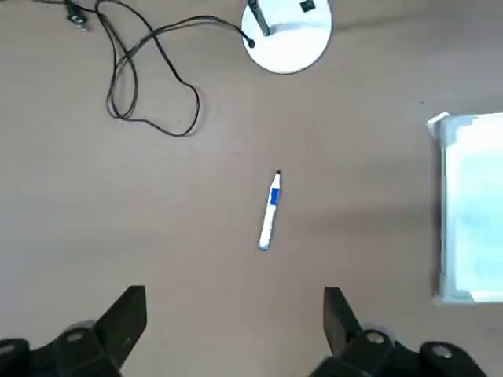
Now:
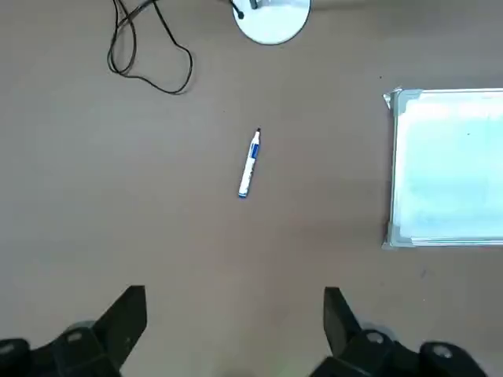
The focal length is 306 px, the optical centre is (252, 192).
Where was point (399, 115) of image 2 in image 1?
[448, 145]
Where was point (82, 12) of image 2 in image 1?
[79, 55]
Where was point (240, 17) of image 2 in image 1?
[251, 46]
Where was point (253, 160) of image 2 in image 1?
[274, 207]
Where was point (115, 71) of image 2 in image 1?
[117, 115]
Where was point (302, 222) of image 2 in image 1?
[335, 275]
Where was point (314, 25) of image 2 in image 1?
[338, 46]
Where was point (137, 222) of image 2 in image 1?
[149, 279]
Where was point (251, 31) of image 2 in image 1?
[264, 60]
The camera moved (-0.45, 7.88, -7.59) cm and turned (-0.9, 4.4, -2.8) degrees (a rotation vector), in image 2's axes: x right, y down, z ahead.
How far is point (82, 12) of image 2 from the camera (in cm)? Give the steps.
In image 1: (79, 55)
Lens distortion: small
Corrected for the turn = (79, 55) rotated by (0.9, -4.4, 2.8) degrees = (53, 33)
Disparity in x = 53 - 82 = -29 px
Pixels from centre = 53 - 252 = -199 px
Depth = (focal length * move right - pixels from centre * move ahead) / disparity = (306 * (-0.45) - (-199) * (-7.59)) / (-29) = (-137.7 - 1510.41) / (-29) = -1648.11 / (-29) = 56.8 cm
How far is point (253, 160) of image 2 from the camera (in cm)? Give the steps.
In image 1: (274, 207)
Lens distortion: small
Corrected for the turn = (274, 207) rotated by (0.9, -4.4, 2.8) degrees = (250, 203)
Disparity in y = 203 - 160 = 43 px
Pixels from centre = 203 - 192 = 11 px
Depth = (focal length * move down - pixels from centre * move ahead) / disparity = (306 * 7.88 - 11 * (-7.59)) / 43 = (2411.28 - (-83.49)) / 43 = 2494.77 / 43 = 58.0 cm
